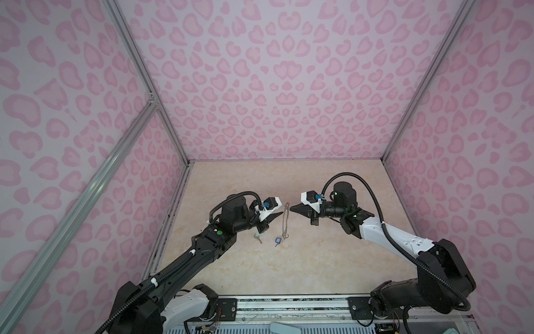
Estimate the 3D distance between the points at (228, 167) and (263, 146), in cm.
23.8
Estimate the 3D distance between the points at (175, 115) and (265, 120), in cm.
44.6
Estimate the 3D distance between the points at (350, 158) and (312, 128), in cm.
33.4
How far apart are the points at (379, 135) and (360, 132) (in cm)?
11.3
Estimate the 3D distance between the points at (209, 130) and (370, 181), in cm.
91.7
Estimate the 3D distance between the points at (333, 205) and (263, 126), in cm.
59.4
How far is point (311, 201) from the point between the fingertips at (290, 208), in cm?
12.5
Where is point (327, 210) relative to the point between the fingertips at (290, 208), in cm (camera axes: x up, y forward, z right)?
0.2, -5.9, 12.0
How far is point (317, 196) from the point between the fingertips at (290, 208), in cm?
14.6
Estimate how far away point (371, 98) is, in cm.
98.3
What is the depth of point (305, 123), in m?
1.09
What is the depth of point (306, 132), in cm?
113.1
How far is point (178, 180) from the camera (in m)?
1.21
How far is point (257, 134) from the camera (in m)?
1.13
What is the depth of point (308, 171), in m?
1.19
